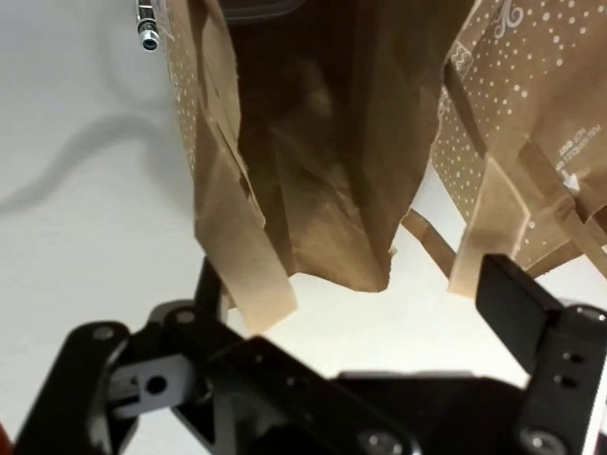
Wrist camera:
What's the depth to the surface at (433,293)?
0.562 m
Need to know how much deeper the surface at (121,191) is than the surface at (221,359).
0.421 m
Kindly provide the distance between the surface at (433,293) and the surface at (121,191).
0.382 m
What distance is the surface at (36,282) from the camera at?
0.431 m
